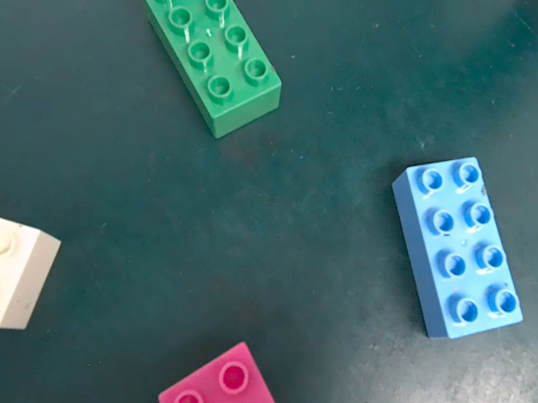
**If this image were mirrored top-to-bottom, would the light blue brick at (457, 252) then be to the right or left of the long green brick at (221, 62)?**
right

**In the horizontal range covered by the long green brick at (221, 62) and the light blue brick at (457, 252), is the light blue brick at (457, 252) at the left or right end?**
right

